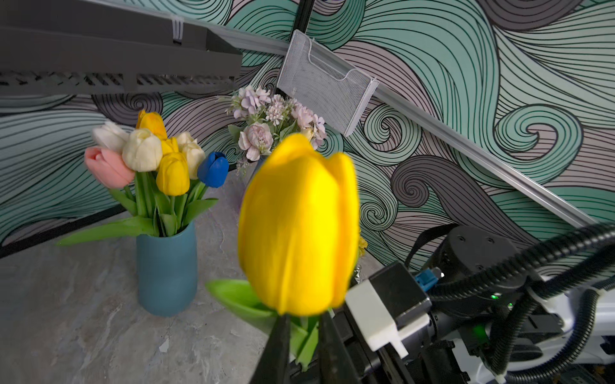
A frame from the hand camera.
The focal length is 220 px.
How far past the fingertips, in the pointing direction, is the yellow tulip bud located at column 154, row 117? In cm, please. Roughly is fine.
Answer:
about 21 cm
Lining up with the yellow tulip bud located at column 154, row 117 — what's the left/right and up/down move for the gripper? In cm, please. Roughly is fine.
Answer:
left 18 cm, up 5 cm
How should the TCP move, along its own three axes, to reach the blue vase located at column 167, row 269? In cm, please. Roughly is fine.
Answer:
left 21 cm, down 15 cm, forward 18 cm
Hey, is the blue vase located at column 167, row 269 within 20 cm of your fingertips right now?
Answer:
no
